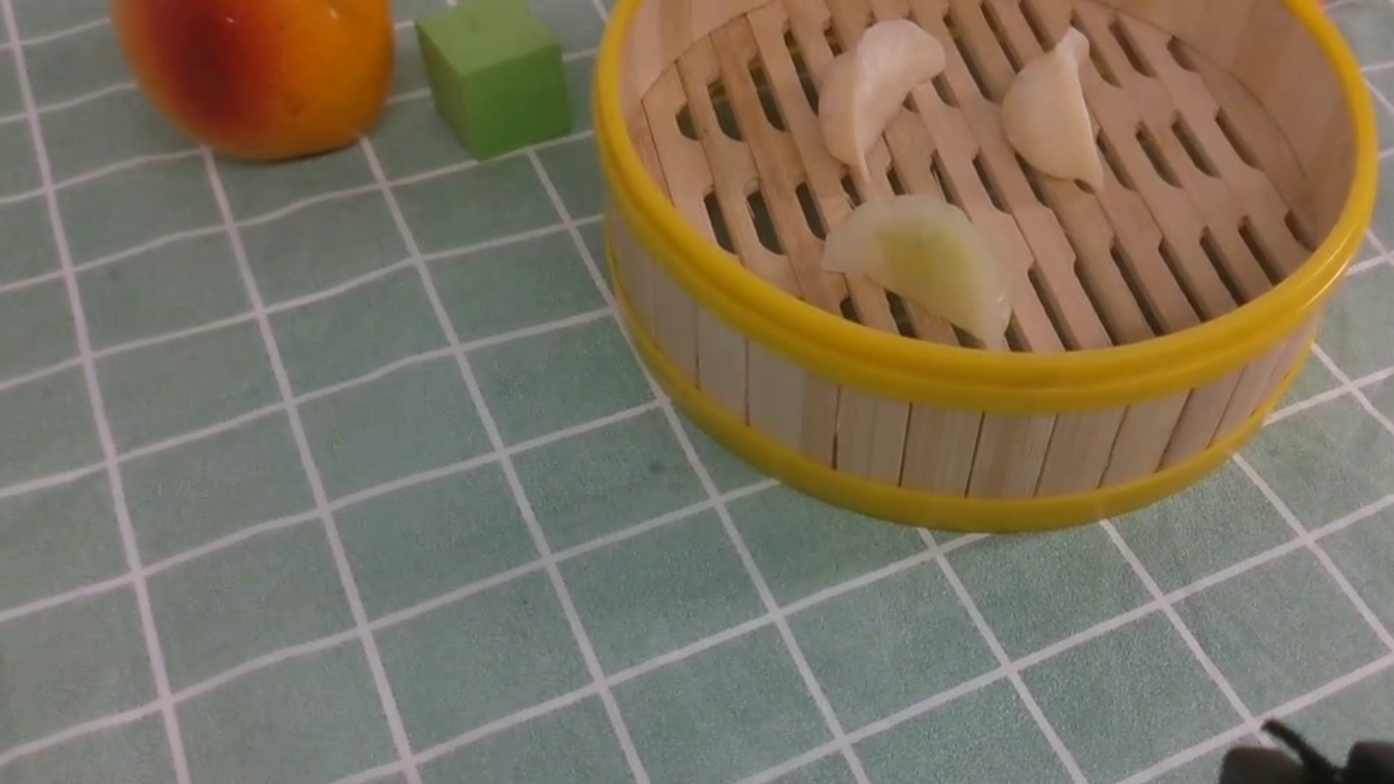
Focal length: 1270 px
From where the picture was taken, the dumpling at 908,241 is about 0.35 m away.
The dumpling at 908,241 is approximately 0.03 m in width.
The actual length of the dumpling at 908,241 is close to 0.05 m.
